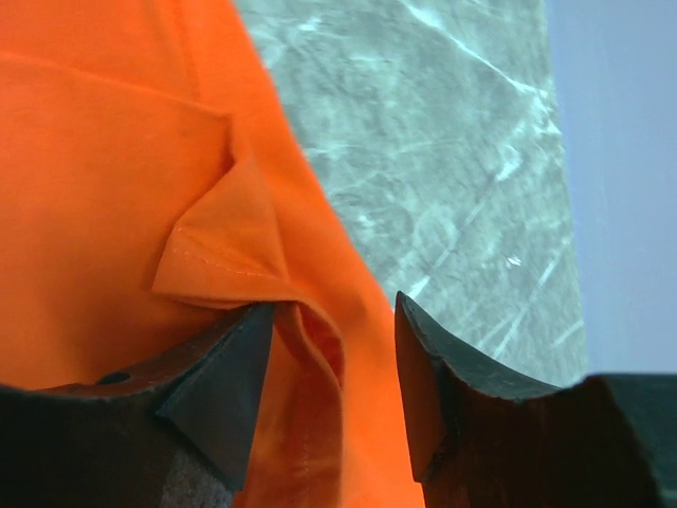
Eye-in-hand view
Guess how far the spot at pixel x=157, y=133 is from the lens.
0.122 metres
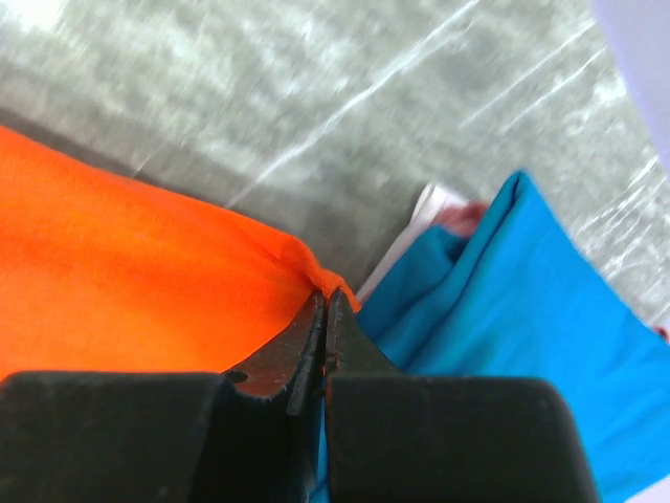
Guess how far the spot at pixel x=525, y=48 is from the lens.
0.195 metres
